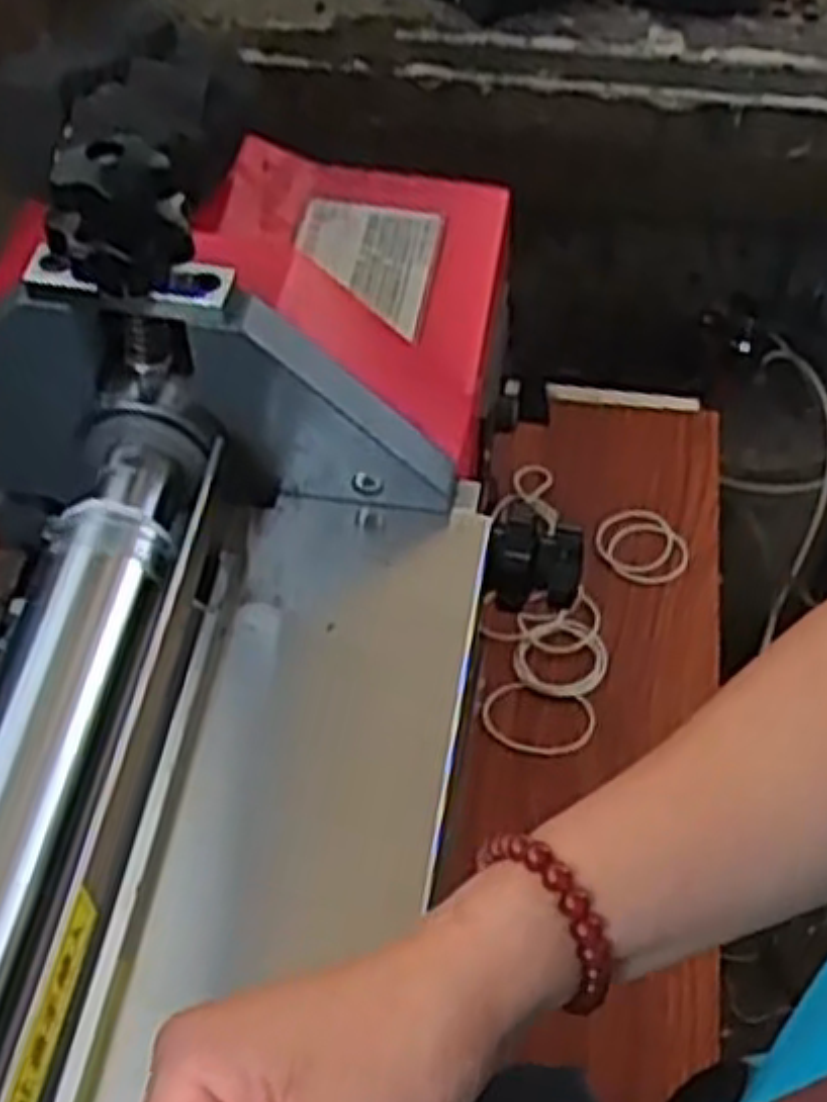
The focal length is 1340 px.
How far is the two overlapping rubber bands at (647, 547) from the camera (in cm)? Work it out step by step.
Edge pixels: (593, 546), (688, 546)
True size ≈ 5.7 cm
Size in the image = 688 − 593 = 95 px
Depth = focal length × true size / size in the image = 1340 × 5.7 / 95 = 80.4 cm
